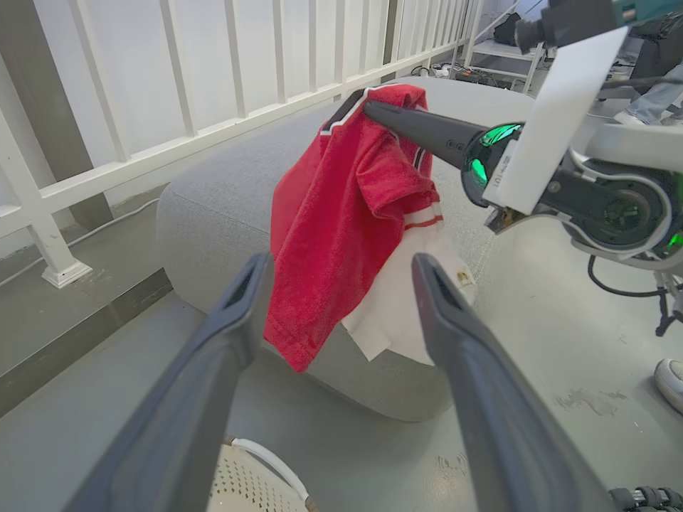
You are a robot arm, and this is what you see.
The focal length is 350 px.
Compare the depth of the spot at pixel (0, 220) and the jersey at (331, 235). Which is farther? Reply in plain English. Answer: Of the spot at pixel (0, 220) and the jersey at (331, 235), the more distant from the viewpoint is the spot at pixel (0, 220).
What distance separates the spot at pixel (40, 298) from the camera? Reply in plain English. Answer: The camera is separated from the spot at pixel (40, 298) by 0.657 metres.
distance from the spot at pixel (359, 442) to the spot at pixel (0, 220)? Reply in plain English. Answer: The spot at pixel (0, 220) lies at a distance from the spot at pixel (359, 442) of about 0.722 metres.
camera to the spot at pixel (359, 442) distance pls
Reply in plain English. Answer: The z-distance from the camera to the spot at pixel (359, 442) is 0.577 metres.
